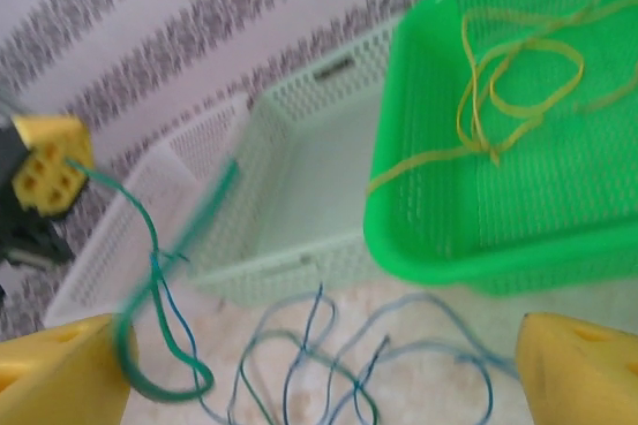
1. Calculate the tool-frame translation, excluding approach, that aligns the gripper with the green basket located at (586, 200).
7.7 inches right, then 3.9 inches down.
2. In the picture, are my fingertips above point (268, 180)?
No.
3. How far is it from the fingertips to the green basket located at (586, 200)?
About 12.3 inches.
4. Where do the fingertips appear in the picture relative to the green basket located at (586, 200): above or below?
Below.
